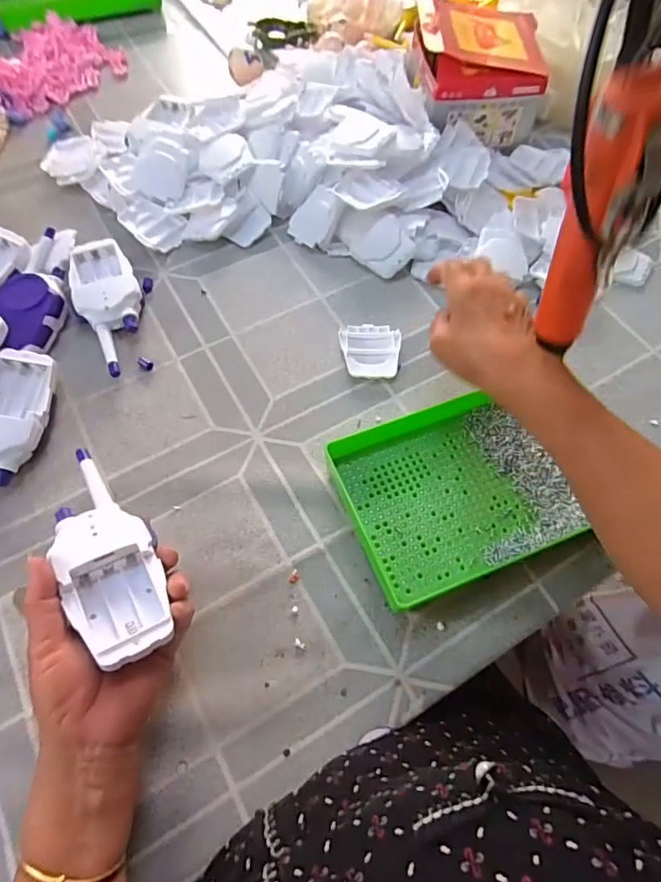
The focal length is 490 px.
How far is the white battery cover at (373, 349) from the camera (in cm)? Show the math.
Edges: (339, 344), (401, 344)
Physical span ≈ 6.4 cm
Apparent span = 401 − 339 = 62 px
Depth = focal length × physical span ÷ apparent span = 490 × 6.4 ÷ 62 = 50.6 cm
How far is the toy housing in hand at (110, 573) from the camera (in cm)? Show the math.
Edges: (77, 448), (142, 659)
Physical span ≈ 15.1 cm
Apparent span = √((142 − 77)² + (659 − 448)²) = 221 px
Depth = focal length × physical span ÷ apparent span = 490 × 15.1 ÷ 221 = 33.5 cm
